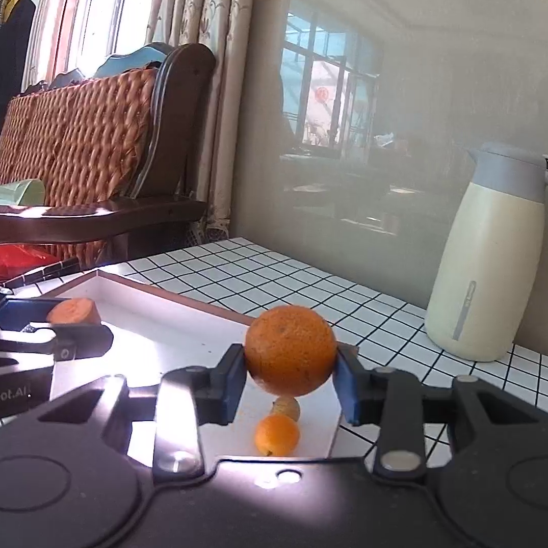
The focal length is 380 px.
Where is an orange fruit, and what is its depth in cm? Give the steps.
Position in the image: (289, 348)
Edge pixels: (244, 350), (336, 350)
Span in the image = 336 - 244 = 92 px
Actual span ~ 3.3 cm
Depth = focal length * actual span / span in the image = 380 * 3.3 / 92 = 13.6 cm
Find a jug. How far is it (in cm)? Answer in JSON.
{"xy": [491, 256], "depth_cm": 40.1}
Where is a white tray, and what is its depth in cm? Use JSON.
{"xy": [162, 330], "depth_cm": 40.9}
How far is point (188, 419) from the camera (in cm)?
7.2
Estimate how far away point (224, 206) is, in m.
0.809
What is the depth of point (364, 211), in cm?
64.6
